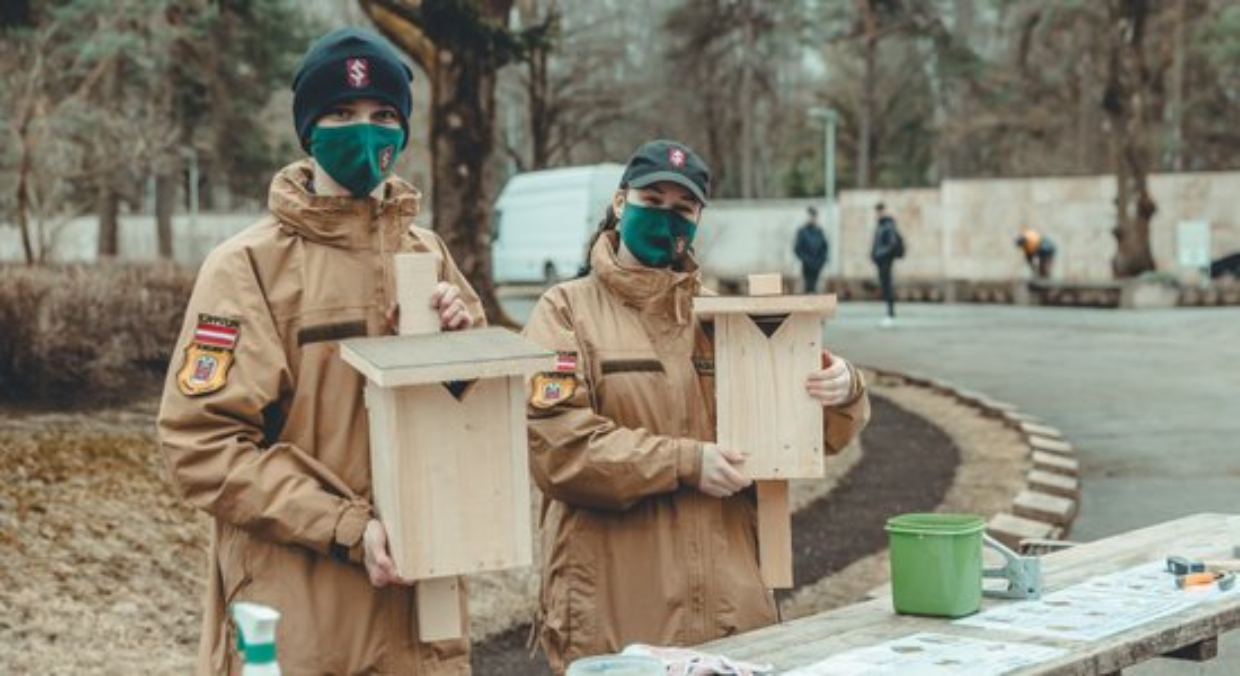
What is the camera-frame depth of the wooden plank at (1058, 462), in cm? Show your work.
Edges: (1030, 457), (1079, 468)
True size across the line of sight ≈ 33.3 cm
Size in pixels = sqrt((1079 - 1030)^2 + (468 - 457)^2) = 50 px
Focal length ≈ 1640 px
Depth = focal length * true size / size in pixels = 1640 * 33.3 / 50 = 1092.2 cm
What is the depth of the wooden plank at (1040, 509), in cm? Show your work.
Edges: (1012, 500), (1074, 514)
True size across the line of sight ≈ 34.8 cm
Size in pixels = sqrt((1074 - 1012)^2 + (514 - 500)^2) = 64 px
Depth = focal length * true size / size in pixels = 1640 * 34.8 / 64 = 891.7 cm
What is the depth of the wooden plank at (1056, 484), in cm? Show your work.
Edges: (1026, 477), (1079, 489)
True size across the line of sight ≈ 33.0 cm
Size in pixels = sqrt((1079 - 1026)^2 + (489 - 477)^2) = 54 px
Depth = focal length * true size / size in pixels = 1640 * 33.0 / 54 = 1002.2 cm
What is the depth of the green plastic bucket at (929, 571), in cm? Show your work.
Edges: (935, 513), (935, 617)
True size across the line of sight ≈ 23.9 cm
Size in pixels = 617 - 513 = 104 px
Depth = focal length * true size / size in pixels = 1640 * 23.9 / 104 = 376.9 cm
